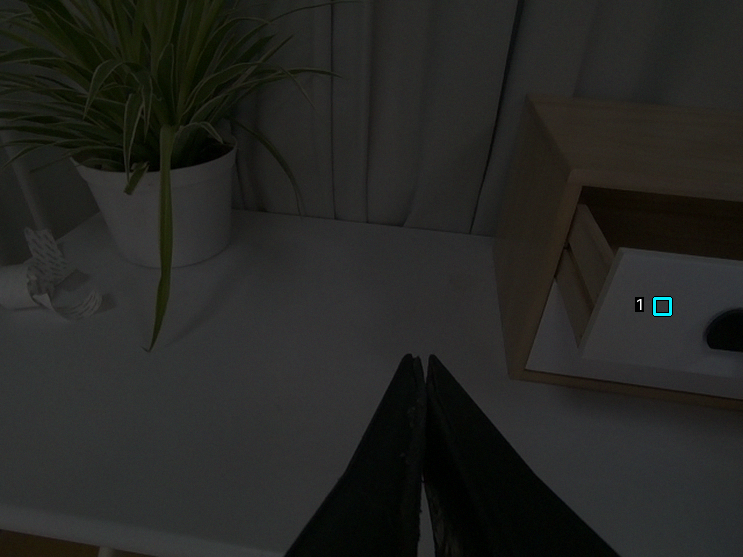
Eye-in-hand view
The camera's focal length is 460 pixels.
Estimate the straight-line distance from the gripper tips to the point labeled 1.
0.230 m

